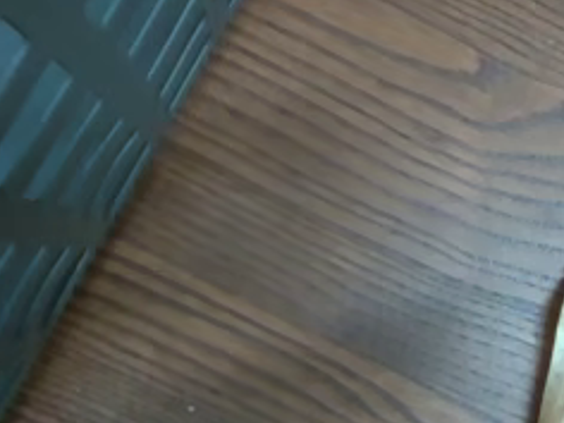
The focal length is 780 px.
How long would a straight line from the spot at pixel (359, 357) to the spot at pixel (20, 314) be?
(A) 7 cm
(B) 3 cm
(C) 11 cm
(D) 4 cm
C
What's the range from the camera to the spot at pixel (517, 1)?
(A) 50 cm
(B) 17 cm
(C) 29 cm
C
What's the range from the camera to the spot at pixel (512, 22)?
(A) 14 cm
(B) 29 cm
B
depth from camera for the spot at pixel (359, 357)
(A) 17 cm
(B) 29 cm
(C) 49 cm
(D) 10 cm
B
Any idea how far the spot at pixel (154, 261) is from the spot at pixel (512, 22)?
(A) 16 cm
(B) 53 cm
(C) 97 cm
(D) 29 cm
A
